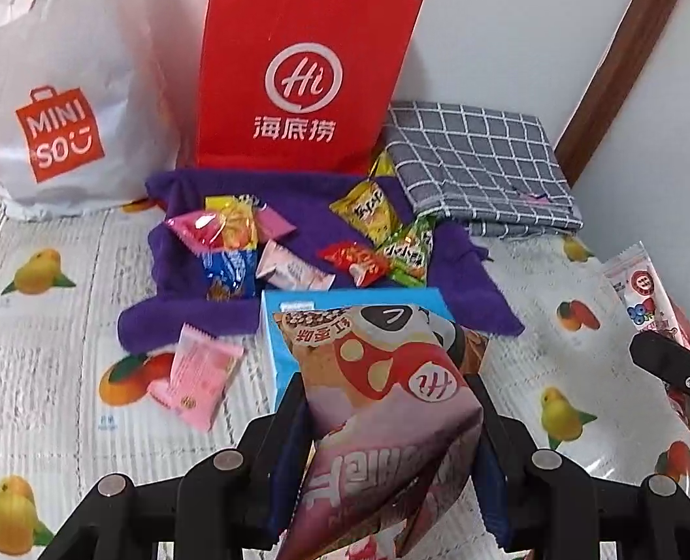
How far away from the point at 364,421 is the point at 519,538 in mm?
41

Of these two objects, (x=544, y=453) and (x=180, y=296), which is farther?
(x=180, y=296)

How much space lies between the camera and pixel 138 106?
1.107 ft

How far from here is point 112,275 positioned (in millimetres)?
344

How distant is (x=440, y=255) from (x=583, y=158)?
48.5cm

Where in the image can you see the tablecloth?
(33, 350)

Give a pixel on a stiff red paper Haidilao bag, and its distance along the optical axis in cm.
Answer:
(308,76), 39.2 cm

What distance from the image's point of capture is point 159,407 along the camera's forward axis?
0.273 meters

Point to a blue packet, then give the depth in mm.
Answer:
(226, 273), 338 mm

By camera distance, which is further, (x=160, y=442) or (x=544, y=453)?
(x=160, y=442)

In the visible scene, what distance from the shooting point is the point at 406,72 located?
0.533 metres

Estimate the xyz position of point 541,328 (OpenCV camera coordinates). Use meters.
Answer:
(0.225, 0.057, 0.422)

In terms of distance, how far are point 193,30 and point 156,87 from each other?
0.107 meters

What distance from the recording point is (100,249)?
36.2cm

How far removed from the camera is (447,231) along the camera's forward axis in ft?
1.532

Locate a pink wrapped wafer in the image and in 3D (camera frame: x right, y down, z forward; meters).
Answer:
[199, 376], at (-0.109, 0.071, 0.278)

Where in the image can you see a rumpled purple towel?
[458, 285]

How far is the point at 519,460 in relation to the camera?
0.073 metres

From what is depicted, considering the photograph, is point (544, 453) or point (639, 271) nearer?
point (544, 453)

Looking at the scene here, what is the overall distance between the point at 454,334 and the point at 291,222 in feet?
1.167

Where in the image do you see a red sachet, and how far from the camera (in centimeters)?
[353, 262], 39.4 centimeters

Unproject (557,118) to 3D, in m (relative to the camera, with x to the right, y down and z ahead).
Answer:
(0.408, -0.320, 0.660)

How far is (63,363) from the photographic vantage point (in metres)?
0.270
